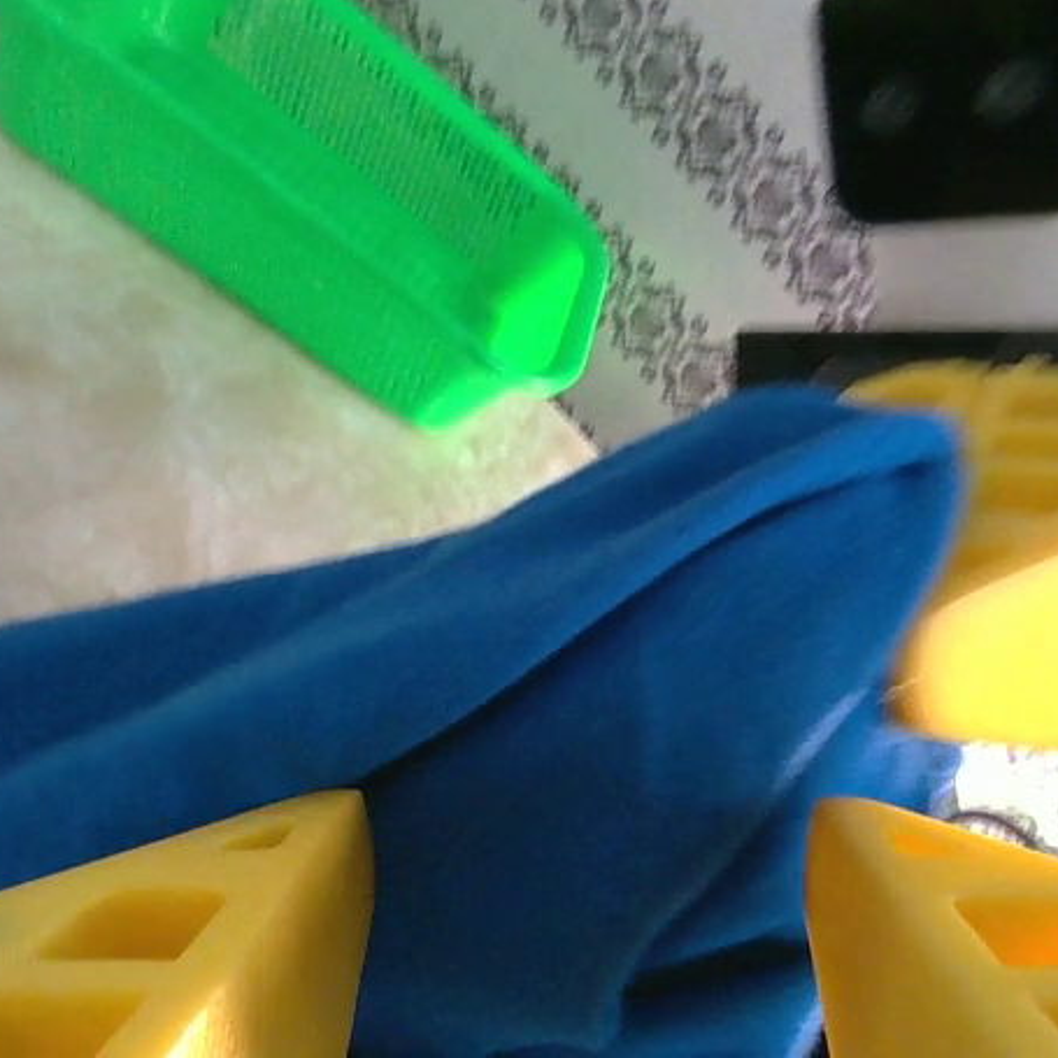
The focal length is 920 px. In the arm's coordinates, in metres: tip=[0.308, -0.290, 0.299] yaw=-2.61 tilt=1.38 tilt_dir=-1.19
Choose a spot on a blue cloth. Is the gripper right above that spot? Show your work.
Blue cloth: at (594, 698)
Spot straight below the gripper: (590, 841)
Error right in the picture ≈ -0.008 m
Error up in the picture ≈ 0.008 m
Picture right, in the arm's axes = (cos(yaw), sin(yaw)) = (cos(-2.61), sin(-2.61)) = (-0.862, -0.507)
Picture up, in the arm's axes = (-sin(yaw), cos(yaw)) = (0.507, -0.862)
Move = error right * picture right + error up * picture up = -0.008 * (-0.862, -0.507) + 0.008 * (0.507, -0.862) = (0.011, -0.003) m
Target = tip + move = (0.308, -0.290) + (0.011, -0.003) = (0.319, -0.293) m
Length of the move = sqrt(0.011^2 + (-0.003)^2) = 0.011 m
Lined up (within 0.02 m)? 0.011 < 0.02, so yes
